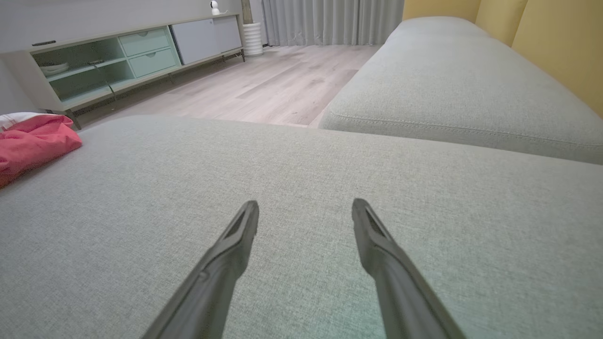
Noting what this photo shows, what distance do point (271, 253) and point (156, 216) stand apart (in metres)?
0.124

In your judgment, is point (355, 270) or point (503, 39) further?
point (503, 39)

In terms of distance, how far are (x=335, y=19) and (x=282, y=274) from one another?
3.850 metres

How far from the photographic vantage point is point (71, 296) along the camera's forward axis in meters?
0.165

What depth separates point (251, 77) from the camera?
2168mm

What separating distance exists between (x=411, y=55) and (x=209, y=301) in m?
0.917

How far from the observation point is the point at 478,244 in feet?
0.545

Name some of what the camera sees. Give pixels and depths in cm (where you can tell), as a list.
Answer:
- low cabinet (118,61): 163.9 cm
- garment (33,141)

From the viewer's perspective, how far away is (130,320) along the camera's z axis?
0.148 meters

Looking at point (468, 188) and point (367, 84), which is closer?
point (468, 188)

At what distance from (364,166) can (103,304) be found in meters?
0.253

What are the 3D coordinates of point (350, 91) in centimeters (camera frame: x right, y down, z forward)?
(11.9, -23.7, 56.3)

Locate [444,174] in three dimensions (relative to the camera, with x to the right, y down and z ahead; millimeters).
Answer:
(147, -15, 236)

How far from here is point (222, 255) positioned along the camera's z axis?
3.10 inches

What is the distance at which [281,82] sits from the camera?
6.436ft

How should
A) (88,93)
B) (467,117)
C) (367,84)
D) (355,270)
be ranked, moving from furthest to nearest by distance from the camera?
(88,93) → (367,84) → (467,117) → (355,270)

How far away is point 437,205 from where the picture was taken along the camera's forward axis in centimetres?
19.9

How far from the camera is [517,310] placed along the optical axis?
130 millimetres
